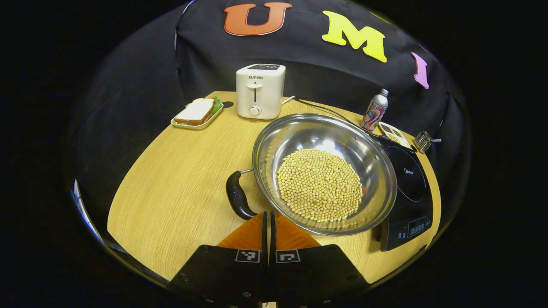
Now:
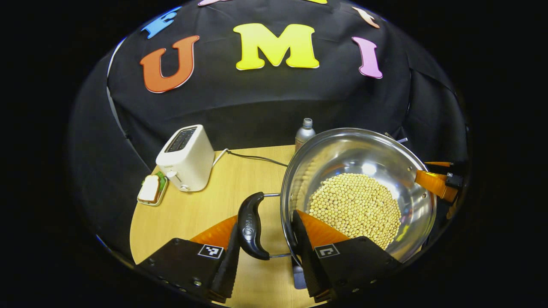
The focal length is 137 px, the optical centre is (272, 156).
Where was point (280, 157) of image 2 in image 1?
[347, 117]
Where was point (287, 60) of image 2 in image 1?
[363, 48]
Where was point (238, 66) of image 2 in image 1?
[323, 37]
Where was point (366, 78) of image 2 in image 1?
[417, 85]
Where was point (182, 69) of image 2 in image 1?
[270, 23]
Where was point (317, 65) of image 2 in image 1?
[385, 60]
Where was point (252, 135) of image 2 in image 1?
[316, 97]
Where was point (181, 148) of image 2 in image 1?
[270, 70]
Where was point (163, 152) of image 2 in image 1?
[246, 69]
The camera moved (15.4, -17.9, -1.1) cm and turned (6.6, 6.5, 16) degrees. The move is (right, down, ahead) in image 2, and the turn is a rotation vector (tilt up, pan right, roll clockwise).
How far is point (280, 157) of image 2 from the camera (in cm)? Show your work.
Match in image 1: (347, 117)
Lens distortion: too large to triangulate
Depth ≈ 50.8 cm
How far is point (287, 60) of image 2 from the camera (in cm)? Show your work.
Match in image 1: (363, 48)
Lens distortion: too large to triangulate
Depth ≈ 42.7 cm
